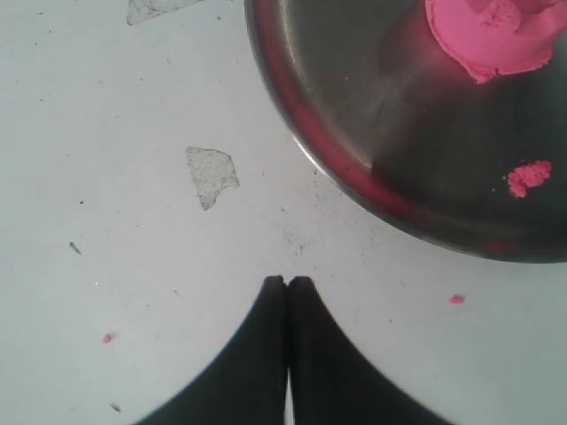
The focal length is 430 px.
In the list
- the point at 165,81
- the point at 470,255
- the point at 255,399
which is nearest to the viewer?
the point at 255,399

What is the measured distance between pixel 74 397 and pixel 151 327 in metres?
0.04

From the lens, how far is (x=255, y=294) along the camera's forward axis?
20.3cm

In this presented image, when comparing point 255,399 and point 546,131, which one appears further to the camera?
point 546,131

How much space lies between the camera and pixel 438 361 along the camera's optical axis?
197 millimetres

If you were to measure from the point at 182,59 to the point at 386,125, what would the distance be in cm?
10.5

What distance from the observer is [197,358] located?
0.20 meters

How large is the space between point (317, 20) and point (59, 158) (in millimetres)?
141

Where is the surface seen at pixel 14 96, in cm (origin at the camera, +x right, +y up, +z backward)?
(-12.9, 4.6, -21.2)

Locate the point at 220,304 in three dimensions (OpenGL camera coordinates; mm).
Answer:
(-29, -51, -202)

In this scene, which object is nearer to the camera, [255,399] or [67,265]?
[255,399]

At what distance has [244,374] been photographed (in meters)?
0.07

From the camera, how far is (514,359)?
0.646ft

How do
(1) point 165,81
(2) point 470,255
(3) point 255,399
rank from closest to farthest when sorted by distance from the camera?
(3) point 255,399 → (2) point 470,255 → (1) point 165,81

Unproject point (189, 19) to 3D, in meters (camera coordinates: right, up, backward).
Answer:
(-0.047, 0.087, -0.220)

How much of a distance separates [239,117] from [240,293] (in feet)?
0.28

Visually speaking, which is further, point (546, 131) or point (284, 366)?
point (546, 131)

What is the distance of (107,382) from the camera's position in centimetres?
19.6

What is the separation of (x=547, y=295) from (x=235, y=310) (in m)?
0.14

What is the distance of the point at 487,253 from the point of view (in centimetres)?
18.9

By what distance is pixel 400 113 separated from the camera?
0.21 meters

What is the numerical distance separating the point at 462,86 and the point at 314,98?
71mm

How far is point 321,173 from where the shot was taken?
0.21m
